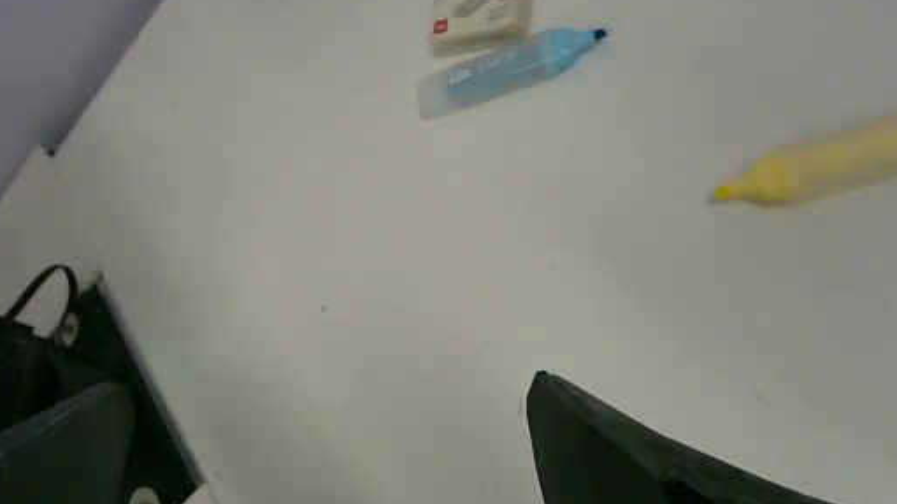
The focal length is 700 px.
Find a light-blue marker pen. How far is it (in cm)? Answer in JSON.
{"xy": [543, 57], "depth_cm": 35.3}
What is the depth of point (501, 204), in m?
0.36
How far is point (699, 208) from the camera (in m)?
0.30
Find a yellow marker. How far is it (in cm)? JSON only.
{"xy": [873, 153], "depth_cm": 26.1}
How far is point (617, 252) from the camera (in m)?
0.32
